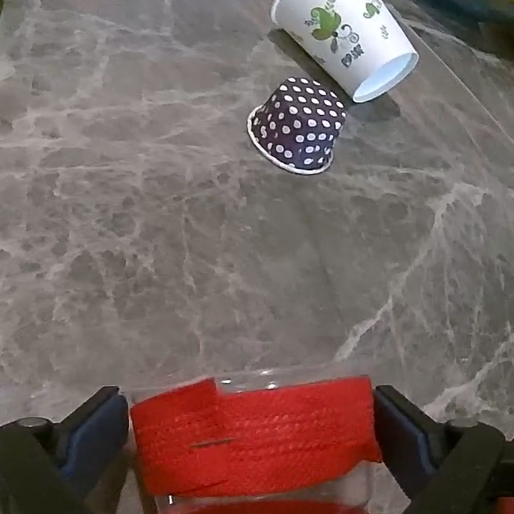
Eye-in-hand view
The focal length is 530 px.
Does the width of the navy dotted cup located at column 295, row 127 fall short of 2.3 inches? Answer yes or no.
Answer: yes
Assuming the white printed paper cup located at column 331, row 8 stays put, should the navy dotted cup located at column 295, row 127 be carried down or up in the picture to reach it?
Answer: up
